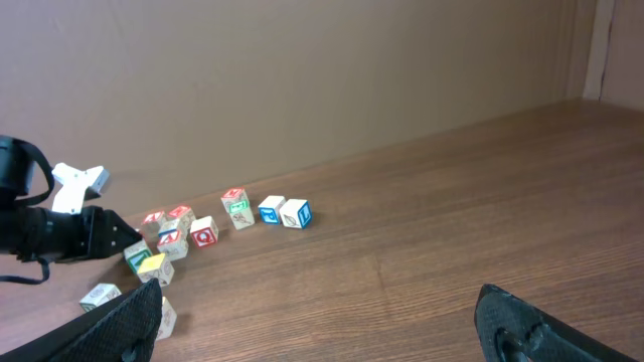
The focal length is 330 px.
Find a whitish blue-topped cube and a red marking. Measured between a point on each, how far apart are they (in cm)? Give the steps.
Whitish blue-topped cube: pixel (269, 207), depth ≈ 47.3 cm
Red marking: pixel (182, 209), depth ≈ 53.3 cm
Difference in the image plane ≈ 15.1 cm
Depth difference = 53.3 - 47.3 = 6.0 cm
Distance = √(difference in the image plane² + depth difference²) = √(15.1² + 6.0²) = 16.2 cm
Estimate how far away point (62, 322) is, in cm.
40.2
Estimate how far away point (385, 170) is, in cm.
54.7
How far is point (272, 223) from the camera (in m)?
0.485
